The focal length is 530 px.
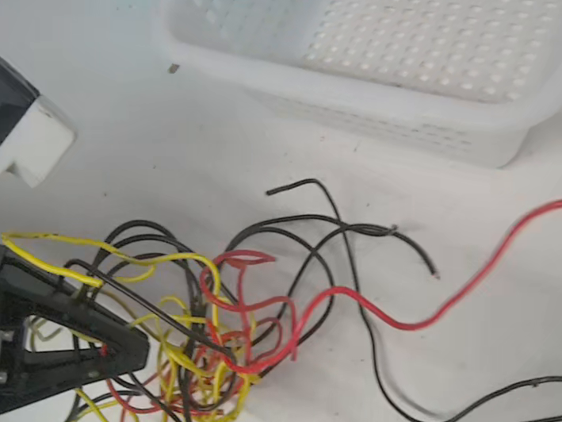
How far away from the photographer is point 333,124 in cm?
41.1

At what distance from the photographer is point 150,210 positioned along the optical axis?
46.1 centimetres

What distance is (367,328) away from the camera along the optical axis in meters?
0.338

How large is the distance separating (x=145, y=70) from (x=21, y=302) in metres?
0.339

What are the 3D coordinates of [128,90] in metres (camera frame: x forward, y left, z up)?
(0.535, 0.145, 0.103)

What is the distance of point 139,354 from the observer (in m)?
0.261

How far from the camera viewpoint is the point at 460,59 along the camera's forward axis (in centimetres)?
40.4

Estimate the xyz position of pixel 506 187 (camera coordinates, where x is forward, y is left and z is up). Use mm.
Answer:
(345, -143, 11)

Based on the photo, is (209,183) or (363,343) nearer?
(363,343)

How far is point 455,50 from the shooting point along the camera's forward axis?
40.9 cm

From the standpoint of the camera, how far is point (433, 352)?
31.6cm

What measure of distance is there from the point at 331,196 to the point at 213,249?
0.328 ft

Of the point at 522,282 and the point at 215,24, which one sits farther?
the point at 215,24

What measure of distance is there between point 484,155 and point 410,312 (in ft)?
0.329

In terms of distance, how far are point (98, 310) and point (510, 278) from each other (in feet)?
0.772

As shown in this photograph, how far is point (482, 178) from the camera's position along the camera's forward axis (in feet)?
1.164

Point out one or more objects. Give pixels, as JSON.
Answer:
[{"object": "cables", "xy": [210, 342]}]

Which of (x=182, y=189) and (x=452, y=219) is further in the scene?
(x=182, y=189)
